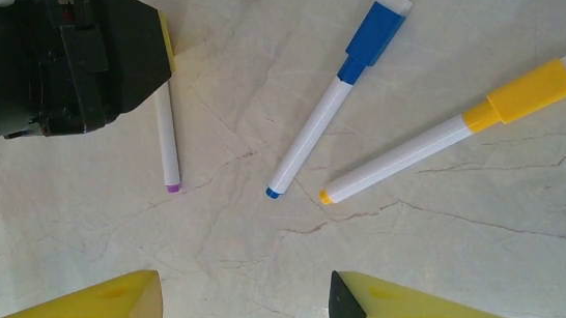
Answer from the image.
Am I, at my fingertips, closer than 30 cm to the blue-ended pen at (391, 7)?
yes

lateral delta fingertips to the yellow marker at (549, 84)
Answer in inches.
right: 4.0 in

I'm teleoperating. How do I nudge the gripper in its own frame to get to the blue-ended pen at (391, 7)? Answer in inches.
right: 2.5 in, up: 1.8 in and forward: 4.4 in

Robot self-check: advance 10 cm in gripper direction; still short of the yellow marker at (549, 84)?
no

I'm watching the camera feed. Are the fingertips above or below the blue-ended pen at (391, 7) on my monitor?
below

